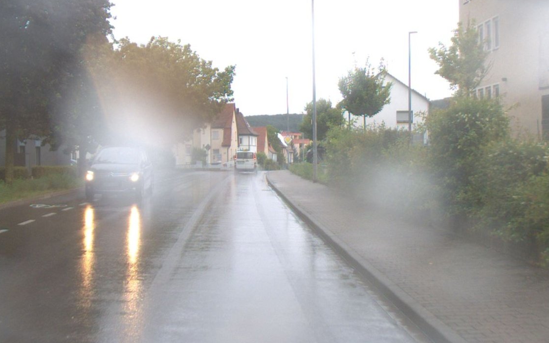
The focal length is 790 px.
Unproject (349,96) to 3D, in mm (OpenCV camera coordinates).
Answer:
(3784, -3645, 40042)

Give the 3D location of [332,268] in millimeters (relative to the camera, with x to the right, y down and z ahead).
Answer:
(763, 1209, 10425)

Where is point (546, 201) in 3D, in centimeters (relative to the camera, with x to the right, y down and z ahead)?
(295, 31, 868)

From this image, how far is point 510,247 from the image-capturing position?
10711 millimetres

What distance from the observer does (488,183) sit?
40.0ft

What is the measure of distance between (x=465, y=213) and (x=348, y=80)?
2860 centimetres

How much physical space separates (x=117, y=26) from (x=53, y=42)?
2.90 meters

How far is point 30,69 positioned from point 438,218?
48.5 feet

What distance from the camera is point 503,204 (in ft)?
35.9

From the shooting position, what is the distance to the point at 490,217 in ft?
35.9

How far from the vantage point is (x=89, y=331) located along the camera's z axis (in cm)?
658

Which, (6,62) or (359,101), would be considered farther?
(359,101)

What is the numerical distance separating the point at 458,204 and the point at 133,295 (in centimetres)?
633

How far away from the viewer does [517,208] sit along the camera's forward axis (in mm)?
10373

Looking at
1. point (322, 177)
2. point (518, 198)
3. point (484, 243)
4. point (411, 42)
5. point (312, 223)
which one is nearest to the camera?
point (518, 198)

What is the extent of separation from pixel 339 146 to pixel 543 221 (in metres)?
15.8

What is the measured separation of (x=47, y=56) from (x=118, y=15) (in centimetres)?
299

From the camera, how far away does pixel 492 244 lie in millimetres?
11509

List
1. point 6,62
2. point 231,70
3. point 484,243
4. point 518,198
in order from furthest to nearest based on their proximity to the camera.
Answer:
point 231,70 → point 6,62 → point 484,243 → point 518,198

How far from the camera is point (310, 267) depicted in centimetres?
1044

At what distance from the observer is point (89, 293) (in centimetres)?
820

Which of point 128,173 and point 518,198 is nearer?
point 518,198

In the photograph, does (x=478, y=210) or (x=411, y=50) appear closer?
(x=478, y=210)
